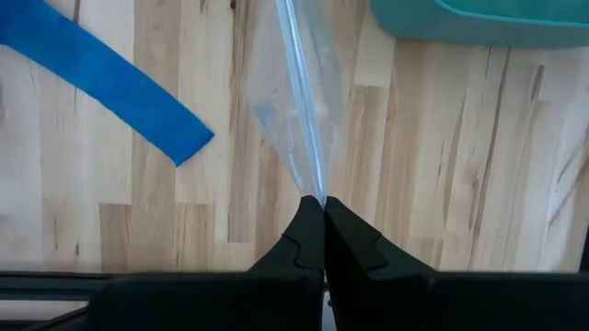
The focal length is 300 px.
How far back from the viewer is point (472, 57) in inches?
12.76

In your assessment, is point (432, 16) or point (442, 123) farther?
point (442, 123)

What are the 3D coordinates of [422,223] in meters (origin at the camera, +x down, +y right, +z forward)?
(0.070, 0.152, 0.345)

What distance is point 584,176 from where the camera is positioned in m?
0.357

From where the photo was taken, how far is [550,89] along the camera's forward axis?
33.8 centimetres

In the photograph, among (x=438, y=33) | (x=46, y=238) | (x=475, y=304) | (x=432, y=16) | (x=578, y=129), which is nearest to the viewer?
(x=475, y=304)

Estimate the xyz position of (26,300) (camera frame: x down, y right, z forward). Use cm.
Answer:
(14.0, -27.2, 30.1)

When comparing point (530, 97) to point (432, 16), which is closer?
point (432, 16)

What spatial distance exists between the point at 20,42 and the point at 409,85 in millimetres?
377

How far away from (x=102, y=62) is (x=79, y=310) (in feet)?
0.832

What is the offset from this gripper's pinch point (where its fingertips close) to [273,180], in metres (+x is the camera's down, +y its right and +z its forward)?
(0.000, -0.031, 0.214)

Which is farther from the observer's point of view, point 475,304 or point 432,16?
point 432,16

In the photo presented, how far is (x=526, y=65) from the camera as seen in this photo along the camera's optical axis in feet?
1.087

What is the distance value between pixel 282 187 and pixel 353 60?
0.508 feet

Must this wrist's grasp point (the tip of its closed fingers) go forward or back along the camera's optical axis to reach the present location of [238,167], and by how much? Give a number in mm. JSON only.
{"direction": "forward", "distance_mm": 208}

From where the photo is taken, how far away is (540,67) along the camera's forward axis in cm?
33.3

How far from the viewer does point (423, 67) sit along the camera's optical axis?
321 mm

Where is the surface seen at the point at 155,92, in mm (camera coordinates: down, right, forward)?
(-72, -139, 299)

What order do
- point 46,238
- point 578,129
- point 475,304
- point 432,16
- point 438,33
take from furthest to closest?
point 578,129 → point 46,238 → point 438,33 → point 432,16 → point 475,304

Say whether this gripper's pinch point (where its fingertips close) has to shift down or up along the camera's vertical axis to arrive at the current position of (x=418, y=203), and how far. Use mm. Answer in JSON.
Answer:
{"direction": "down", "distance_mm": 28}

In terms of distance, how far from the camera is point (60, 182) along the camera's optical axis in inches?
11.88

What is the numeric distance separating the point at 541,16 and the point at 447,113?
118mm

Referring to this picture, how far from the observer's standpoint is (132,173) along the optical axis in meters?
0.308

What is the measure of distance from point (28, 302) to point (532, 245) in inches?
22.43

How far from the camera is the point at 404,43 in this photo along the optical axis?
0.315 metres

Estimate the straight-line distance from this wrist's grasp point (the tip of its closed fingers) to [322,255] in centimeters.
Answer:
4.5

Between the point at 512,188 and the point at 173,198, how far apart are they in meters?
0.389
